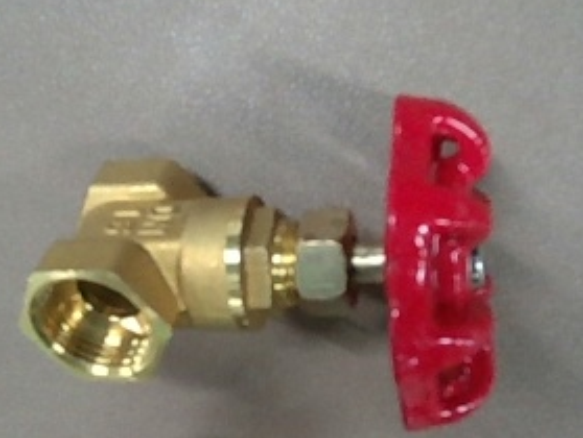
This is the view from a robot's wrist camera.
How far from the camera would you say the red handle at 418,268 is (mm)? Return JSON.
Answer: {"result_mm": 108}
Length of the straight line joining the red handle at 418,268 and the spot at pixel 347,351 (mm)? Return JSON.
Answer: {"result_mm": 54}
does the spot at pixel 155,236 sit further than 310 mm away from the lens
Return JSON.
Answer: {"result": false}
From where this photo was taken, how far away is the spot at pixel 347,351 (mm)? Return JSON.
Answer: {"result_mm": 157}
What distance separates the spot at pixel 492,274 from the camera (mm)? Return JSON.
Answer: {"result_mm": 153}
